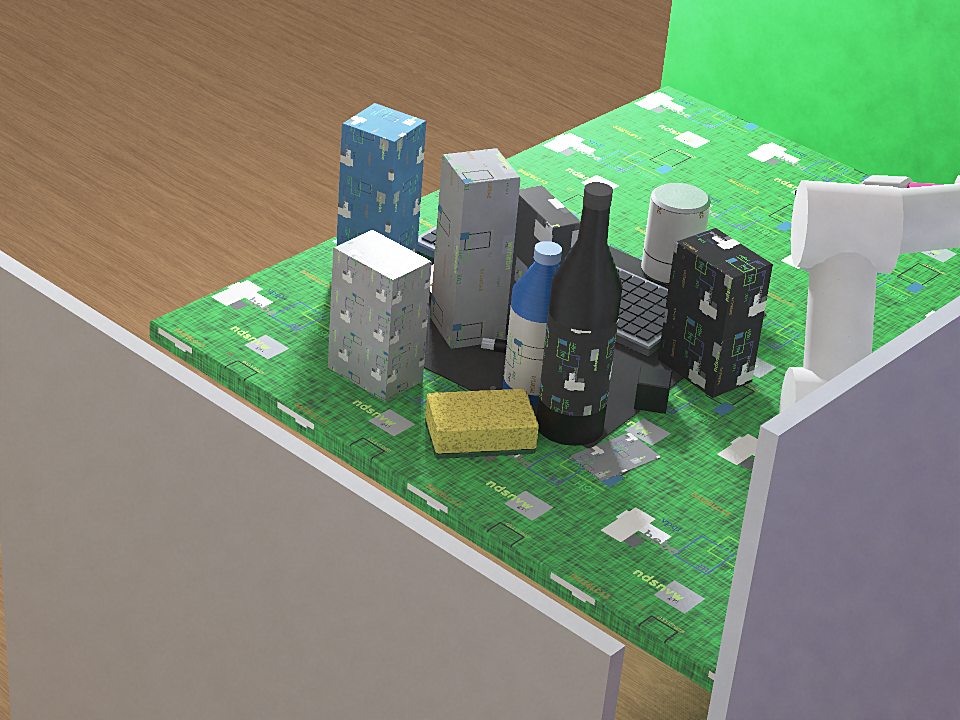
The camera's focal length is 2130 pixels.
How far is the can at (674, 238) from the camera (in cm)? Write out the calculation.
Physical size ~ 12.7 cm
Edges: (667, 285), (683, 183)
Apparent size = sqrt((683 - 667)**2 + (285 - 183)**2) = 103 px
Distance = focal length * physical size / apparent size = 2130 * 12.7 / 103 = 262.6 cm
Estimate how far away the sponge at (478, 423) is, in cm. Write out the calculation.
Physical size ~ 11.9 cm
Edges: (426, 426), (536, 420)
Apparent size = sqrt((536 - 426)**2 + (426 - 420)**2) = 110 px
Distance = focal length * physical size / apparent size = 2130 * 11.9 / 110 = 230.4 cm
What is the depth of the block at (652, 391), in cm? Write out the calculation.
Physical size ~ 4.8 cm
Edges: (649, 410), (656, 368)
Apparent size = sqrt((656 - 649)**2 + (410 - 368)**2) = 43 px
Distance = focal length * physical size / apparent size = 2130 * 4.8 / 43 = 237.8 cm
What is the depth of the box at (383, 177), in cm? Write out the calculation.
Physical size ~ 9.8 cm
Edges: (340, 174), (421, 180)
Apparent size = sqrt((421 - 340)**2 + (180 - 174)**2) = 81 px
Distance = focal length * physical size / apparent size = 2130 * 9.8 / 81 = 257.7 cm
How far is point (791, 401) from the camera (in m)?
2.216
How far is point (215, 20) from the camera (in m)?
4.953
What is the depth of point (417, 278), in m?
2.335
